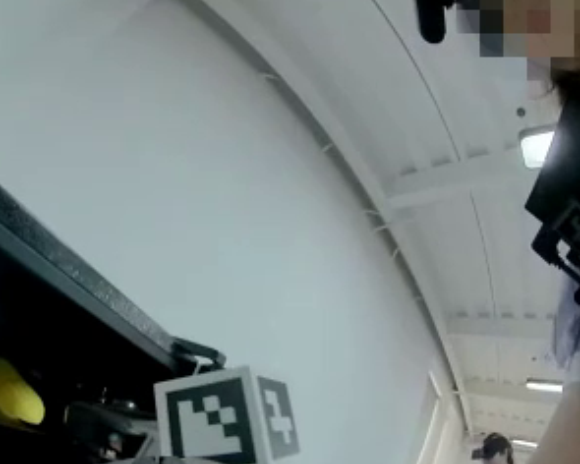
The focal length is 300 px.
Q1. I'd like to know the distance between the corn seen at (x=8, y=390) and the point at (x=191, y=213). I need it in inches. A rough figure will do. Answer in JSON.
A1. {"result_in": 38}

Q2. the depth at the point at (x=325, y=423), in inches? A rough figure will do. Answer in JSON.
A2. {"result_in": 62}

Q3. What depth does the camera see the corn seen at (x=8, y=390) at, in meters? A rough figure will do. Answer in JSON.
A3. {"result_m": 0.20}

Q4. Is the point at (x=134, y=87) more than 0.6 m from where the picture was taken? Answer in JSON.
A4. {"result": true}

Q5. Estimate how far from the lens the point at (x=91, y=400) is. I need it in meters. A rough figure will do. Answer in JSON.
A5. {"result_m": 0.26}

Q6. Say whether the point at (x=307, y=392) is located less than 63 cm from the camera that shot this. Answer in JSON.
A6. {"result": false}

